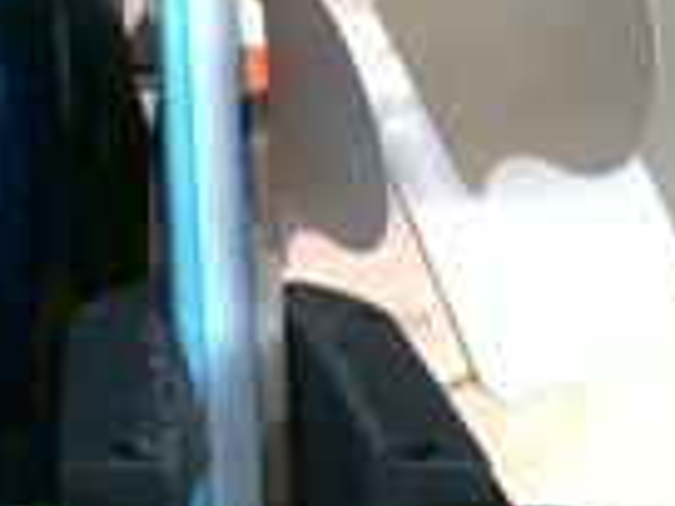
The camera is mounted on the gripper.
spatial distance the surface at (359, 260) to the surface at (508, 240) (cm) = 5.1
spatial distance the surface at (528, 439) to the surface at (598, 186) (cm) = 9.3
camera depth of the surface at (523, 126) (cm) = 31.5
